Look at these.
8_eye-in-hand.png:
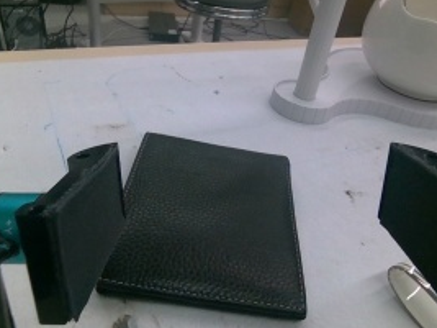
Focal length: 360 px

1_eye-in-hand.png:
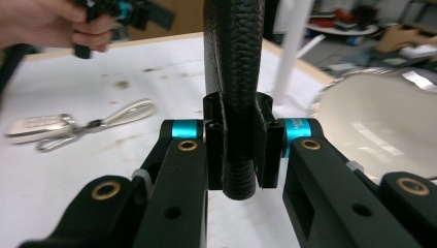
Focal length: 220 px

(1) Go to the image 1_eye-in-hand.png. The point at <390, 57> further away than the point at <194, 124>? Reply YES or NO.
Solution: YES
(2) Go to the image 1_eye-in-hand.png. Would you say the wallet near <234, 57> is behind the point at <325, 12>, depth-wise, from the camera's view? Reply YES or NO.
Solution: NO
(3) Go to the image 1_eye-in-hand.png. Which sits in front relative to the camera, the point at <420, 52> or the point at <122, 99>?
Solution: the point at <122, 99>
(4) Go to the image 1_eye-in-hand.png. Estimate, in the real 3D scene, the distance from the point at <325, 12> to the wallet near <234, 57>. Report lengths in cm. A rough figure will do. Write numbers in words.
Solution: three hundred eight centimetres
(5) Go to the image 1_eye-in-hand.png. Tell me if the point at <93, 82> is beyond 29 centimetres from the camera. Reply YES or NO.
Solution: YES
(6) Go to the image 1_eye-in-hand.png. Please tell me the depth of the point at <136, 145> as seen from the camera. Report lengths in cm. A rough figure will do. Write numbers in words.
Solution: twenty-seven centimetres
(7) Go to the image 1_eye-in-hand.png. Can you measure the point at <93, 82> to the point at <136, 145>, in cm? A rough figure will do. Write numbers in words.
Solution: nineteen centimetres
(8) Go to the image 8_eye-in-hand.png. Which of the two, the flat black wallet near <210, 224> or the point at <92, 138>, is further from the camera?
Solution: the point at <92, 138>
